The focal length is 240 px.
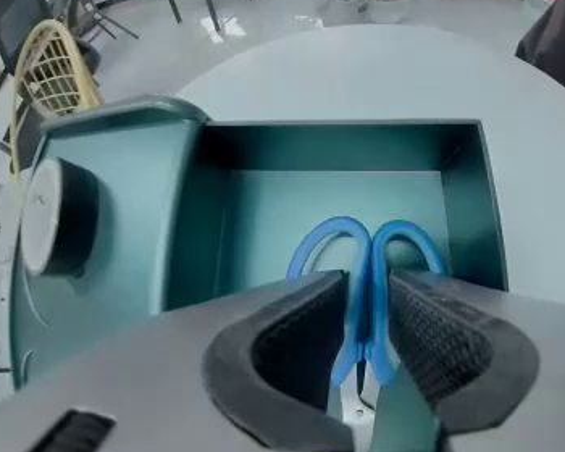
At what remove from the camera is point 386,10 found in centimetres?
81.4

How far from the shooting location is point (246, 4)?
134.5cm

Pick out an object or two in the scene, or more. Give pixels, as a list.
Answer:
- scissors (365, 242)
- box (477, 207)

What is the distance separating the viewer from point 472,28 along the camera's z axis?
759 mm

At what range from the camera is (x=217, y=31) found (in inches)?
53.71

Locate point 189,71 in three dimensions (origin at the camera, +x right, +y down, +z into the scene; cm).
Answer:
(-64.0, -89.9, 136.3)

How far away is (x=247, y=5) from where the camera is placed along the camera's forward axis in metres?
1.337

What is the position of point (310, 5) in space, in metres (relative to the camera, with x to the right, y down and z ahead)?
(0.079, -1.366, 1.149)

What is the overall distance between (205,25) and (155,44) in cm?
47.0

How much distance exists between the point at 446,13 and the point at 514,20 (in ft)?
1.551

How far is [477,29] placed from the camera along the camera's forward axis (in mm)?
746

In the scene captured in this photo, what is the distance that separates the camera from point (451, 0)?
809 millimetres

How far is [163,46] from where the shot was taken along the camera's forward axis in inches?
60.74
